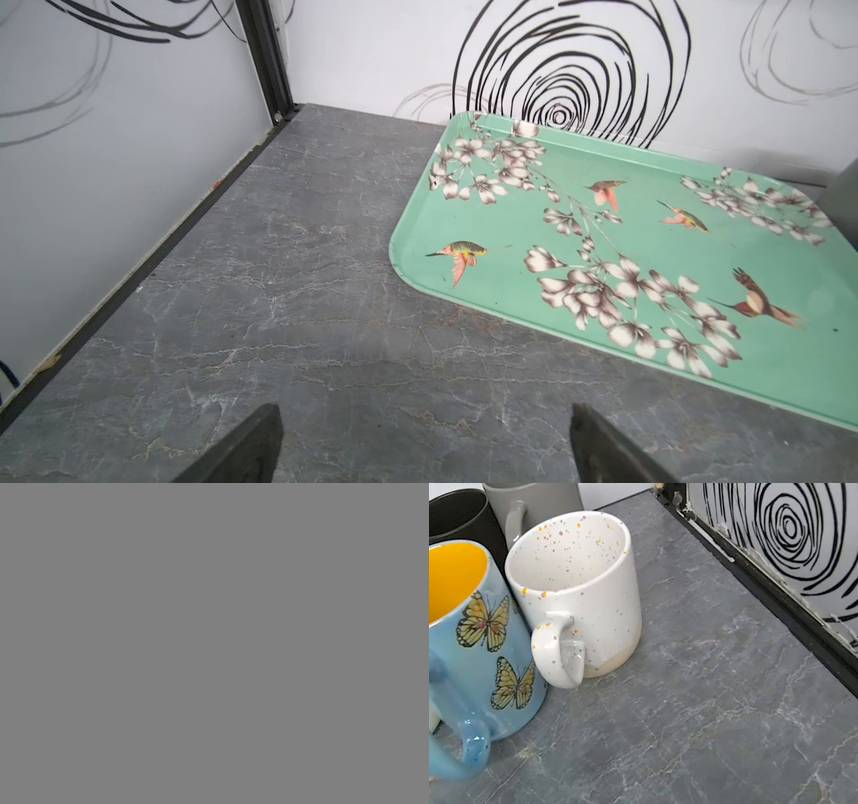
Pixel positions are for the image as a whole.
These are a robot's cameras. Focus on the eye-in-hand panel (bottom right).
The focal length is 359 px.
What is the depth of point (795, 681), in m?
0.26
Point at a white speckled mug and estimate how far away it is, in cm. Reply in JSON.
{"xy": [575, 590], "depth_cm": 21.8}
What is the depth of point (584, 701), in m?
0.28
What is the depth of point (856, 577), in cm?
28.6
